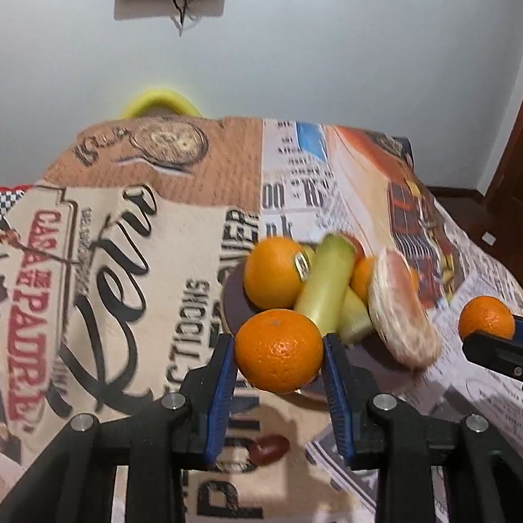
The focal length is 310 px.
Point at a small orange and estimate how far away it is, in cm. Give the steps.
Location: (278, 347)
Endpoints: (234, 351), (323, 351)
Apparent span = 323 − 234 = 89 px
Physical span ≈ 3.2 cm
Depth = focal length × physical span / apparent span = 310 × 3.2 / 89 = 11.1 cm
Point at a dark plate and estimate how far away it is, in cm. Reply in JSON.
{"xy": [371, 353], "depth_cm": 24.9}
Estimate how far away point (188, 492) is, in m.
0.149
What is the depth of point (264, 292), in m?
0.241
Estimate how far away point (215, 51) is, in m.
0.968
